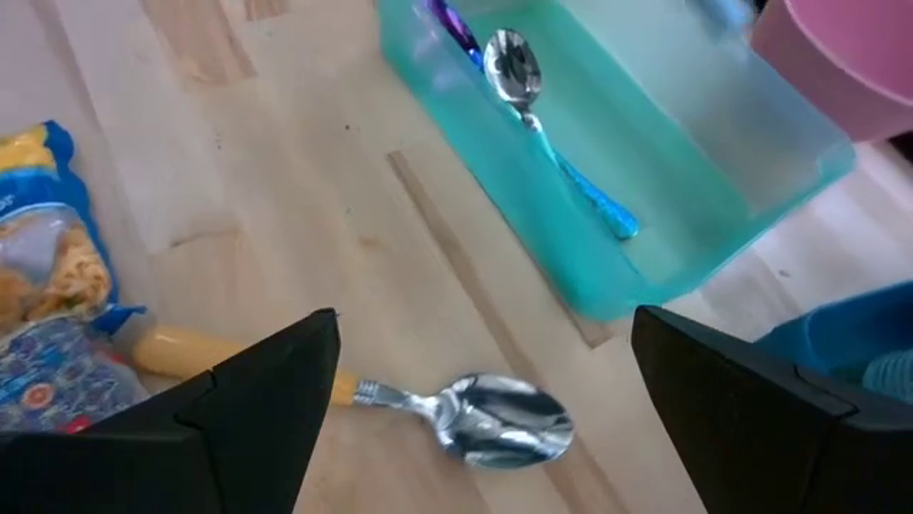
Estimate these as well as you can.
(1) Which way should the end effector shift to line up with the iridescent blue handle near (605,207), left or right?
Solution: Right.
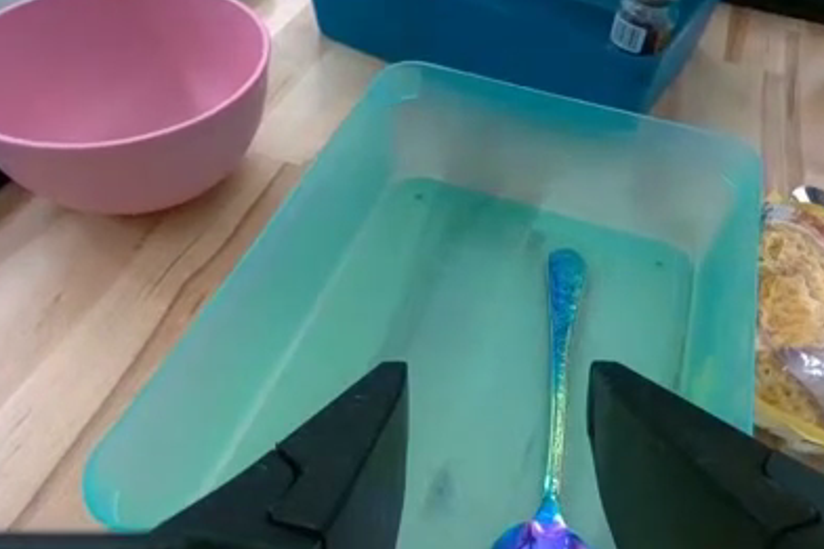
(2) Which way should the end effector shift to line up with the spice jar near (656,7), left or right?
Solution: Right.
